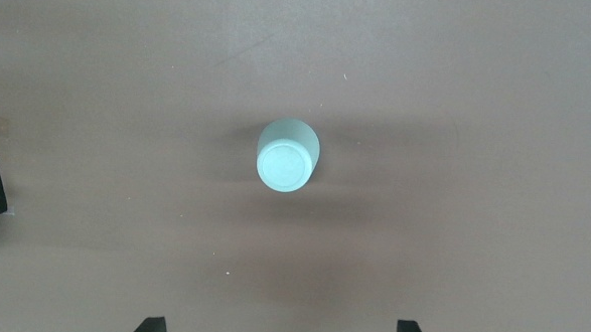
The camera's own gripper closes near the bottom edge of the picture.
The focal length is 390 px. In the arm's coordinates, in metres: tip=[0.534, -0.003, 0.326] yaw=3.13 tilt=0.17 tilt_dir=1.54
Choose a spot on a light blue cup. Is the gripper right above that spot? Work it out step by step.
Light blue cup: pixel (287, 145)
Going straight down, the gripper lands at: (299, 178)
Error right in the picture ≈ -0.011 m
Error up in the picture ≈ 0.035 m
Picture right, in the arm's axes = (cos(yaw), sin(yaw)) = (cos(3.13), sin(3.13)) = (-1.000, 0.012)
Picture up, in the arm's axes = (-sin(yaw), cos(yaw)) = (-0.012, -1.000)
Move = error right × picture right + error up × picture up = -0.011 × (-1.000, 0.012) + 0.035 × (-0.012, -1.000) = (0.011, -0.035) m
Goal = tip + move = (0.534, -0.003) + (0.011, -0.035) = (0.545, -0.038) m
Distance to move = √(0.011² + (-0.035)²) = 0.037 m
Lined up (within 0.02 m)? 0.037 ≥ 0.02, so no
